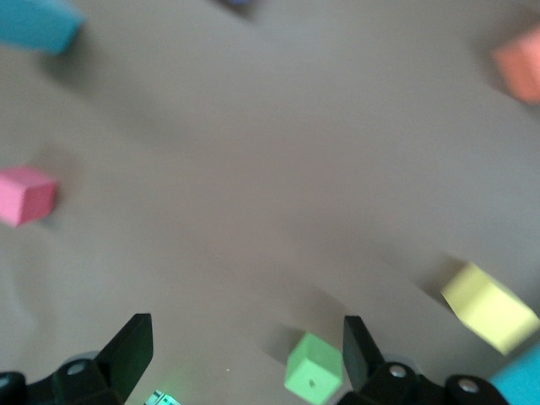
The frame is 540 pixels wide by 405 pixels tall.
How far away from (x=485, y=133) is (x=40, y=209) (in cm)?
62.2

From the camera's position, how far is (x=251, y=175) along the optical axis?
452 millimetres

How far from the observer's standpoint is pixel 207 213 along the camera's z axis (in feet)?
1.564

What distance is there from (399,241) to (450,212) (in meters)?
0.075

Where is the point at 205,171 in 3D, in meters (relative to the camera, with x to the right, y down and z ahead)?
(-0.094, -0.045, 0.461)

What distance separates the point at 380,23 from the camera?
381mm

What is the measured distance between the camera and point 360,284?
1.537 feet

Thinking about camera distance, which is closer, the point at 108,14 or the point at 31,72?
the point at 108,14

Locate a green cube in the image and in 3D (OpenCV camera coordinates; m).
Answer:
[313,364], at (0.056, 0.221, 0.445)

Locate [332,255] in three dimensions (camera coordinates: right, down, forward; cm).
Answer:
(8.6, 7.3, 46.4)

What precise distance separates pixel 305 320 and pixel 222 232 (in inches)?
7.27

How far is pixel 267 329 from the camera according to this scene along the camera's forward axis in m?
0.512

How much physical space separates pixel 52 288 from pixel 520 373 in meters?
0.732

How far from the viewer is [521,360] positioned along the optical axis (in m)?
0.456

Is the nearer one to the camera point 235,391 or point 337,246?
point 337,246

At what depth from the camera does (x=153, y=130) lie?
45.7cm

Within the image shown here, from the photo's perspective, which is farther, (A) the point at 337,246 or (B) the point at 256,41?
(A) the point at 337,246

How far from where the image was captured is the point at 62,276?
54.8 cm
